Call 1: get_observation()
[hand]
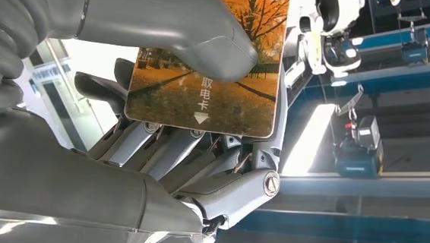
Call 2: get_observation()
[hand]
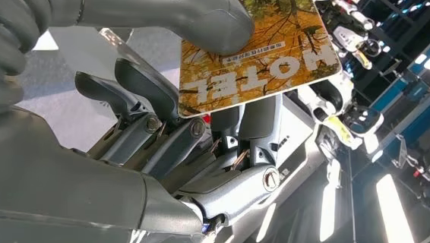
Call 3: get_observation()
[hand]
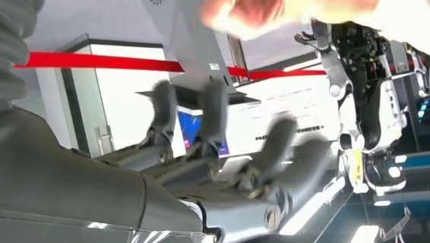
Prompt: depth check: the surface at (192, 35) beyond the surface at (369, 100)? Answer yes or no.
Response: no

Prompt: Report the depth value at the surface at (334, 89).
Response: 1.66 m

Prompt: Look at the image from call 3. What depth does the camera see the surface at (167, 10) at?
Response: 1.36 m

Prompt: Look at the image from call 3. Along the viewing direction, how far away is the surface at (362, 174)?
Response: 1.88 m

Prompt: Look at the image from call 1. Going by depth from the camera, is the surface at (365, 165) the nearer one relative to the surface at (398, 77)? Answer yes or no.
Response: yes

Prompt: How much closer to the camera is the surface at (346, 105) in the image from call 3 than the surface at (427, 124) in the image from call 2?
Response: 2.16 m

